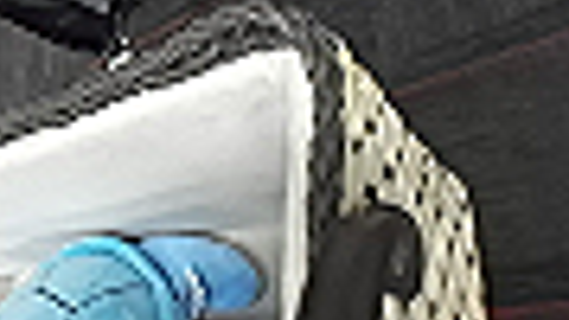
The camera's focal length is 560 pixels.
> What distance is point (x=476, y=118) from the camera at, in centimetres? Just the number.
80
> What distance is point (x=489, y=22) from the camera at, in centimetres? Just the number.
82
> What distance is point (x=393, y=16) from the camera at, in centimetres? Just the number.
89
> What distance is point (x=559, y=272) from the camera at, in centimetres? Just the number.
72
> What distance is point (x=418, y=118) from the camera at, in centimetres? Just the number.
84
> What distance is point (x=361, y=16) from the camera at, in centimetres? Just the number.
91
